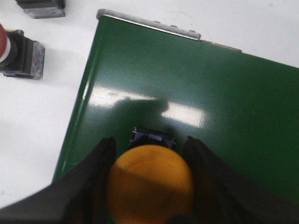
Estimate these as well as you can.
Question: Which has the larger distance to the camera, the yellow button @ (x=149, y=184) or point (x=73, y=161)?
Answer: point (x=73, y=161)

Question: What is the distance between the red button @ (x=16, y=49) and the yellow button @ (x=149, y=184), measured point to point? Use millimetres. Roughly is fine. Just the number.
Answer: 163

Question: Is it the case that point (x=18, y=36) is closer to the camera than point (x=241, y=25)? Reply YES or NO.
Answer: YES

